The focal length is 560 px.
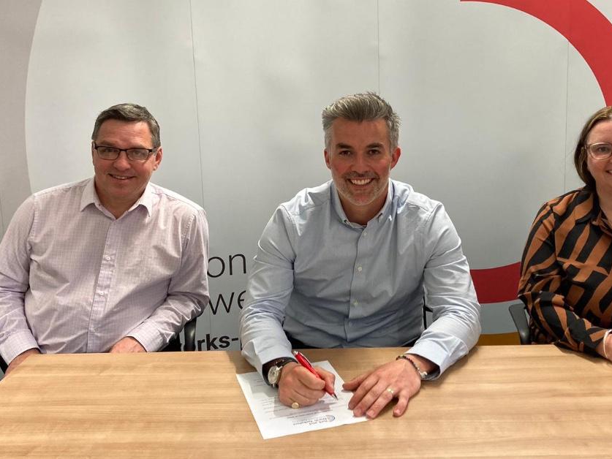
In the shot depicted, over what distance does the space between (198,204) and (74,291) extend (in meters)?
0.79

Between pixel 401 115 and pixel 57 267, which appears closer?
pixel 57 267

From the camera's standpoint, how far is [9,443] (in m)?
1.37

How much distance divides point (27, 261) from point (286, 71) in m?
1.42

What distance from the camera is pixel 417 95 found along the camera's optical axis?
2.74 m

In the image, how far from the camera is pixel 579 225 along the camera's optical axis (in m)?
2.00

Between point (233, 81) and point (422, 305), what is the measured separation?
4.63 feet

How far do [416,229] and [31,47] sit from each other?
6.68 feet

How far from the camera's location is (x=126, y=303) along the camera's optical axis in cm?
234

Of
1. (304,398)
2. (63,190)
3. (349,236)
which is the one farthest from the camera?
(63,190)

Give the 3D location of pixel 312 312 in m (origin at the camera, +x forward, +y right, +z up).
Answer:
(2.17, 0.03, -0.32)

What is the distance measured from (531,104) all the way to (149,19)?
6.23 feet

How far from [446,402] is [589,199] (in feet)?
3.60

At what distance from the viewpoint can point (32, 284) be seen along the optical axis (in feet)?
7.87

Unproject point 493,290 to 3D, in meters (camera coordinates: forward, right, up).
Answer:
(2.90, 0.99, -0.32)

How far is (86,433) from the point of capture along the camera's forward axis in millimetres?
1387

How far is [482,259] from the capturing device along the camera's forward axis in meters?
2.88

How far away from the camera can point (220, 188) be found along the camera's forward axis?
288 centimetres

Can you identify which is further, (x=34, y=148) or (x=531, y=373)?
(x=34, y=148)

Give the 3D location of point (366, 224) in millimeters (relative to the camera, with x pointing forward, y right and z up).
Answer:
(2018, 221, 17)

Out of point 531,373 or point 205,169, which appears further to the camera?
point 205,169

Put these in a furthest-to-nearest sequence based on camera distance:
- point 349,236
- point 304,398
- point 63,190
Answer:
point 63,190 > point 349,236 > point 304,398

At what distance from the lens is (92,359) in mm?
1808
